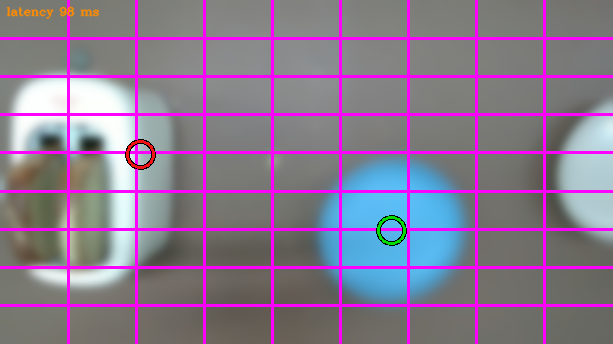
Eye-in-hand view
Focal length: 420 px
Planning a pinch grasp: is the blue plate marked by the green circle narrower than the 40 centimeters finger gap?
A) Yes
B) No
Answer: A) Yes
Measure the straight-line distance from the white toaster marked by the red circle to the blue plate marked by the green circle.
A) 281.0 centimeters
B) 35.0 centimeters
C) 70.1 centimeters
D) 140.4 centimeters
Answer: B) 35.0 centimeters
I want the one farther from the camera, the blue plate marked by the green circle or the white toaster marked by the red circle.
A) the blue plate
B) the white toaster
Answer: A) the blue plate
